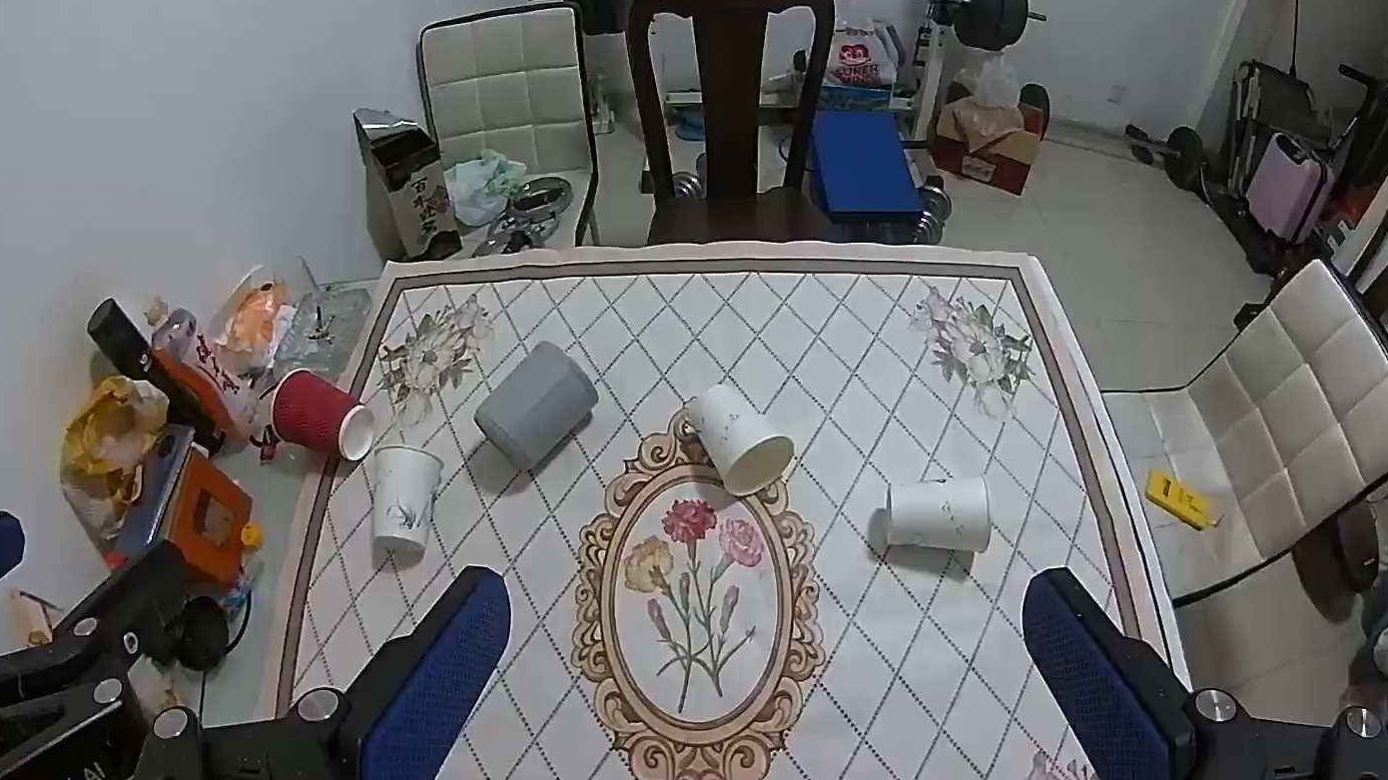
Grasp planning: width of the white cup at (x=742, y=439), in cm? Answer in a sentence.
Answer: To grasp the white cup at (x=742, y=439), the gripper must open about 6.4 centimetres.
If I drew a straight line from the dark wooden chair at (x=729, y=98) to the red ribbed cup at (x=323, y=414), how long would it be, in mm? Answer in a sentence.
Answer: Taking depth into account, the dark wooden chair at (x=729, y=98) and the red ribbed cup at (x=323, y=414) are 1008 millimetres apart.
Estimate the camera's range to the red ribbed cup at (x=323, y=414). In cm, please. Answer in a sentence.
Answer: The estimated depth of the red ribbed cup at (x=323, y=414) from the camera is 52.3 centimetres.
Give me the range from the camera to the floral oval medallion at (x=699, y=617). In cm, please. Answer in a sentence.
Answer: The distance from the camera to the floral oval medallion at (x=699, y=617) is 50.2 centimetres.
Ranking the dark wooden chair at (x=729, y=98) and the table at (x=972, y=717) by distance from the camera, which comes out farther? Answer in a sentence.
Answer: From the camera's viewpoint, the farther of the dark wooden chair at (x=729, y=98) and the table at (x=972, y=717) is the dark wooden chair.
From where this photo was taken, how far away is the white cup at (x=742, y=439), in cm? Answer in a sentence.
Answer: Along the camera's viewing axis, the white cup at (x=742, y=439) is 53.1 centimetres out.
